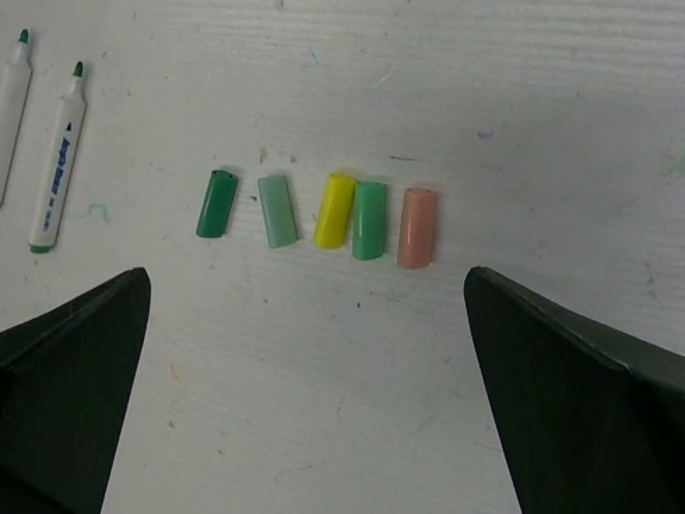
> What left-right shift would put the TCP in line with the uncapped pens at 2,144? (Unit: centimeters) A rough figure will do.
left: 17
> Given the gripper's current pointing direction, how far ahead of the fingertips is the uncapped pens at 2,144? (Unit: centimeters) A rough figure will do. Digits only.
13
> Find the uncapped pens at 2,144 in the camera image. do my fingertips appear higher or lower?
lower
